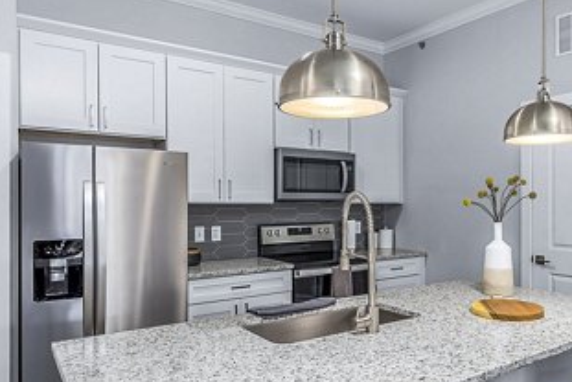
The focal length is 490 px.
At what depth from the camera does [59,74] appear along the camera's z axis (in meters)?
3.23

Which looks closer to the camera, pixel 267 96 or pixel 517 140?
pixel 517 140

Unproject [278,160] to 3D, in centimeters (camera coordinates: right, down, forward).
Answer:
(-3, -23, 388)

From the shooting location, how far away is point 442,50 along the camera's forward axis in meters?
4.28

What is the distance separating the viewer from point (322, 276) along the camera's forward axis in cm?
371

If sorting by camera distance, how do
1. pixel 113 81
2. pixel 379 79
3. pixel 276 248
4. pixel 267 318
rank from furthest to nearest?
pixel 276 248, pixel 113 81, pixel 267 318, pixel 379 79

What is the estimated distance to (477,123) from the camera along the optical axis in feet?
12.8

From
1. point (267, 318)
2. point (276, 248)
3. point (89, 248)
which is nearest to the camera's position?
point (267, 318)

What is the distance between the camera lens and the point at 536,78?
3417 mm

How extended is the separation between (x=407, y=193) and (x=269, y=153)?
4.99ft

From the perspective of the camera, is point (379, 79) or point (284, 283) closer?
point (379, 79)

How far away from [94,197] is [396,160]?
2.73 meters

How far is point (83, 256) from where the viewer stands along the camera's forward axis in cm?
286

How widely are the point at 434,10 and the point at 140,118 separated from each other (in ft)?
8.09

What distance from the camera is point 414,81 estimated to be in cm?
458

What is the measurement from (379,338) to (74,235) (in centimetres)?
192

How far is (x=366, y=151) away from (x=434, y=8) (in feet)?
4.34

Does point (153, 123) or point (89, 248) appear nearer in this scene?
point (89, 248)

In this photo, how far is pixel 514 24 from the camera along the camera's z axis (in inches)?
142

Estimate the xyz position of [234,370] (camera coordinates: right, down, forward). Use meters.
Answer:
(-0.13, 0.48, 1.34)

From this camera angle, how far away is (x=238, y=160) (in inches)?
149

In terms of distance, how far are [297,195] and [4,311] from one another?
2006 mm

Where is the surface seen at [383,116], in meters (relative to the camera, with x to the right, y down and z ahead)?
(0.93, -0.69, 4.55)
